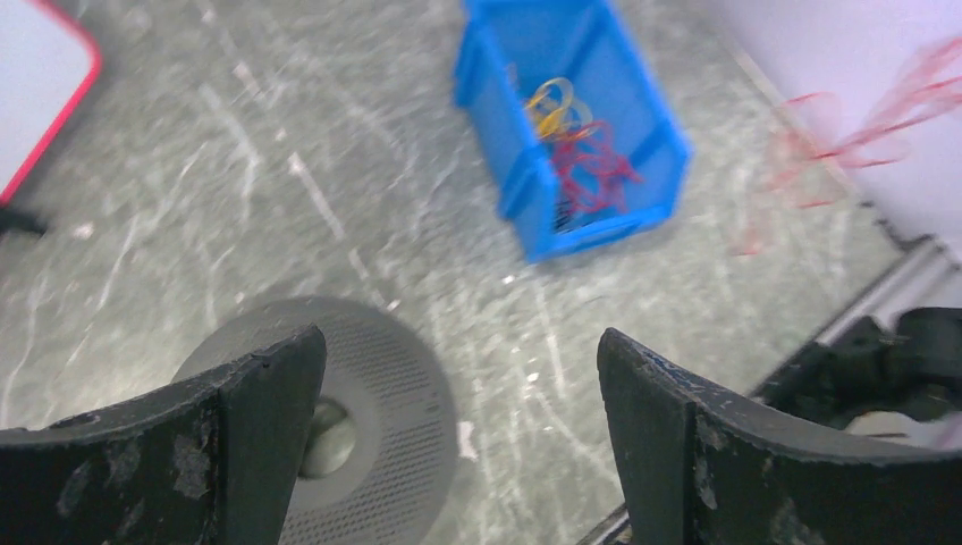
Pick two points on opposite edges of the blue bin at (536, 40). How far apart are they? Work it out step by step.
True span ≈ 17.2 cm
Edges: (481, 145), (652, 77)
Span in the image = √((652 - 481)² + (145 - 77)²) = 184 px
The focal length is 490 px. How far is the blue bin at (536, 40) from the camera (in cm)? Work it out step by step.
Depth = focal length · true span / span in the image = 490 · 17.2 / 184 = 45.8 cm
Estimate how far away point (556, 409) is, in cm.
44.2
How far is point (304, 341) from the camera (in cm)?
13.3
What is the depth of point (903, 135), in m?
0.610
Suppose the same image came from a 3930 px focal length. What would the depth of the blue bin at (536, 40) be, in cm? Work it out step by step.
Depth = focal length · true span / span in the image = 3930 · 17.2 / 184 = 367.4 cm
